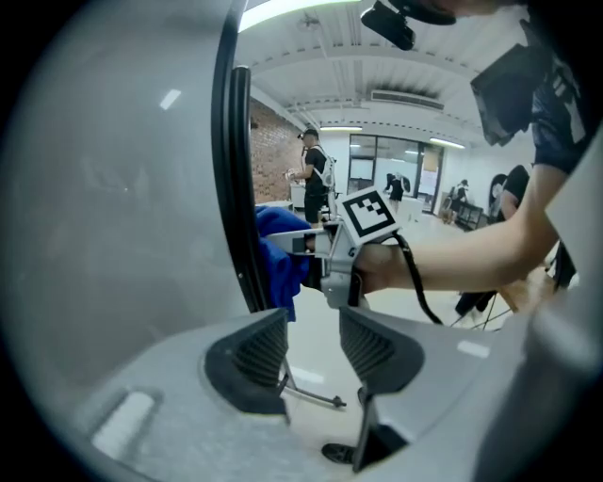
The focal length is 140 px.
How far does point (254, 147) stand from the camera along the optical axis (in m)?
1.917

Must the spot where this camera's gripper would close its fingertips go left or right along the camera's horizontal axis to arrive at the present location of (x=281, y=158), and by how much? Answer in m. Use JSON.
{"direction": "left", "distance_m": 0.586}

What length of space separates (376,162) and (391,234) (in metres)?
5.429

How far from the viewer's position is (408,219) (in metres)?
3.855

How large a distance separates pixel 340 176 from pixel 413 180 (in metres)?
2.780

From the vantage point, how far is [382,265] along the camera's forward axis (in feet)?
0.574

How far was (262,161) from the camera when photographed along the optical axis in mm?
2166

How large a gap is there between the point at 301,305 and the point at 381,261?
3.645ft

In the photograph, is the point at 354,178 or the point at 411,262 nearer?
the point at 411,262

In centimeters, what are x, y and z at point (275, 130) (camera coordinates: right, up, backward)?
(-63.8, 211.5, -227.1)

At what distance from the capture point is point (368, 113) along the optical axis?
9.560ft

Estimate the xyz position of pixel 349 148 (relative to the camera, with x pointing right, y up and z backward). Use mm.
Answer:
(1275, 3019, -4044)

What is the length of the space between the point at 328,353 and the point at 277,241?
3.142 ft

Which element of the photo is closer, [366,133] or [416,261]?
[416,261]

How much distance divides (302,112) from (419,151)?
425.7cm

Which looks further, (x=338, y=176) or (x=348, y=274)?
(x=338, y=176)

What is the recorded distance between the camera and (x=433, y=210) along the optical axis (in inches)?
180.65

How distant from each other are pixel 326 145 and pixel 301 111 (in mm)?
1778

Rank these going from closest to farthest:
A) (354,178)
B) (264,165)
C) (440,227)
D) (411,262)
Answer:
(411,262) → (264,165) → (440,227) → (354,178)

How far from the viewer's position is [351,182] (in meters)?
4.671

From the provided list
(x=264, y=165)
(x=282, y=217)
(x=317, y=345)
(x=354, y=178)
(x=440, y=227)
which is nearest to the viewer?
(x=282, y=217)

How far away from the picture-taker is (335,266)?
17.6 centimetres

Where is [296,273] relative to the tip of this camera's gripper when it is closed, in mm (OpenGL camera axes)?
(-28, 5, -106)

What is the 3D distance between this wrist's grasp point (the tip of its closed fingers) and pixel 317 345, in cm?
97.9

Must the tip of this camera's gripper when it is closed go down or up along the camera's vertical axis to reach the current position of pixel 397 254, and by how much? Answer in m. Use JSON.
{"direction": "up", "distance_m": 0.037}

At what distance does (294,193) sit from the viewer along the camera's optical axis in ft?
11.027

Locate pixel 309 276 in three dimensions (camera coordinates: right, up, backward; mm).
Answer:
(0, -56, -229)
